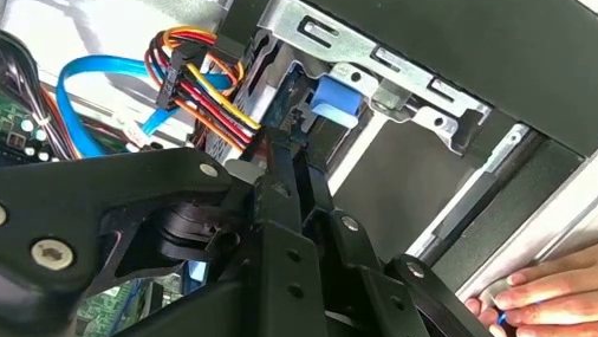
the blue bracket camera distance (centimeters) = 16.1
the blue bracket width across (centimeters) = 1.7
